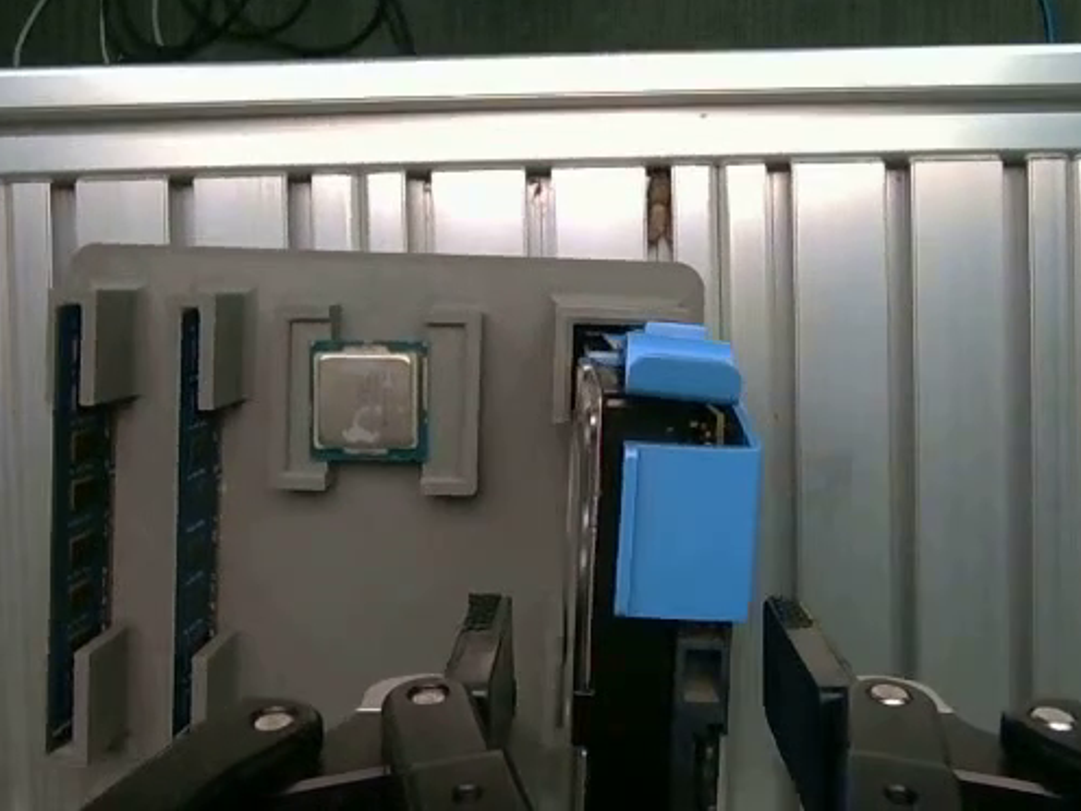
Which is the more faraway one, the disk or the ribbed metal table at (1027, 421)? From the camera's viewpoint, the farther of the disk and the ribbed metal table is the ribbed metal table.
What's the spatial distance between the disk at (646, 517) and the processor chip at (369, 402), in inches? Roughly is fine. The straight-line distance between the disk and the processor chip is 6 inches.
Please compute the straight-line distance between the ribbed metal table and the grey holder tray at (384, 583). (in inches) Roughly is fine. The direct distance between the ribbed metal table and the grey holder tray works out to 9 inches.
